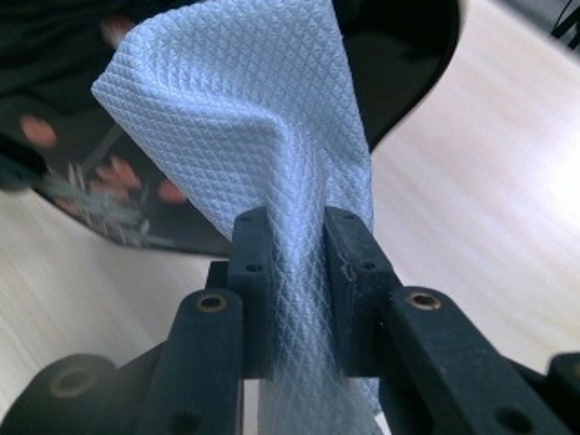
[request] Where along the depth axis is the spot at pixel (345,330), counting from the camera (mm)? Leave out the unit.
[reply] 77
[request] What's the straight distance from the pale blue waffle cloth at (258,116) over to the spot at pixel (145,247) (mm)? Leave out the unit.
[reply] 202
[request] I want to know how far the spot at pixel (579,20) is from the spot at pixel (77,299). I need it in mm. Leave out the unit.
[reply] 1057
